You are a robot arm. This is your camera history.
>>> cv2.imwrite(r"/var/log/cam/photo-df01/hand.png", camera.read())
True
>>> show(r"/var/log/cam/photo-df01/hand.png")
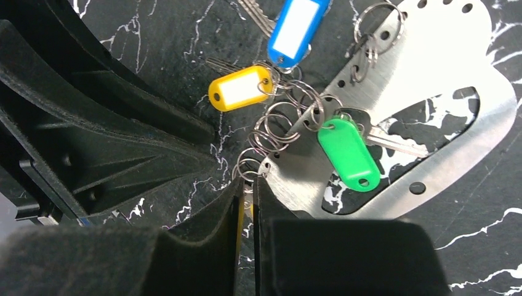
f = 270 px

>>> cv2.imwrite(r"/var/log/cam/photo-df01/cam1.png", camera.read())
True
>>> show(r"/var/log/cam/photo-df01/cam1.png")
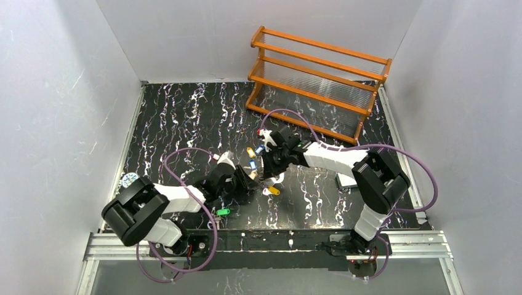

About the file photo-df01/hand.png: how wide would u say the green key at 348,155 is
2.2 cm.
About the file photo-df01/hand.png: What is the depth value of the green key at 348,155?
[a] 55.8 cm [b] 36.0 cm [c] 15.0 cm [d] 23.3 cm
c
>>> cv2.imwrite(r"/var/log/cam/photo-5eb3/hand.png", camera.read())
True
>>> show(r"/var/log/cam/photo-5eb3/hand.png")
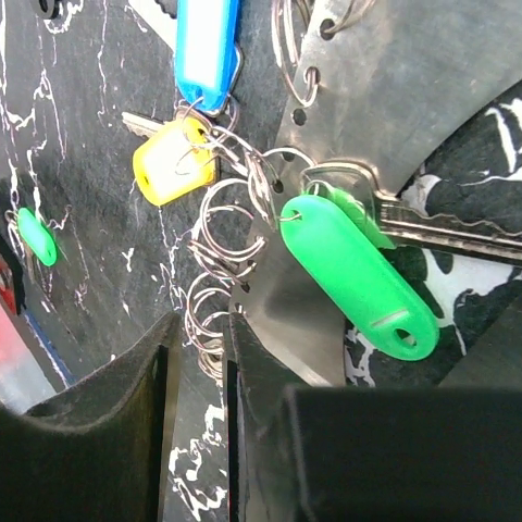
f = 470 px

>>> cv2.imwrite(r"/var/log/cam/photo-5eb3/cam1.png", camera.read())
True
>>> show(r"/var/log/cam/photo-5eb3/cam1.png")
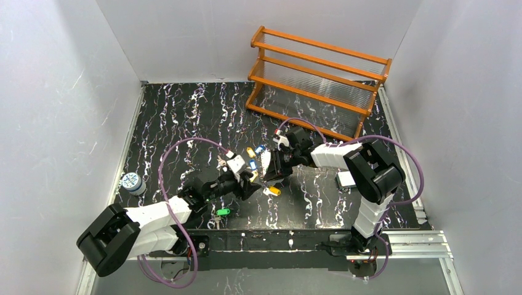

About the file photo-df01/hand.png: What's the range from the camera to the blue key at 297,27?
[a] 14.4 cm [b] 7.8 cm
a
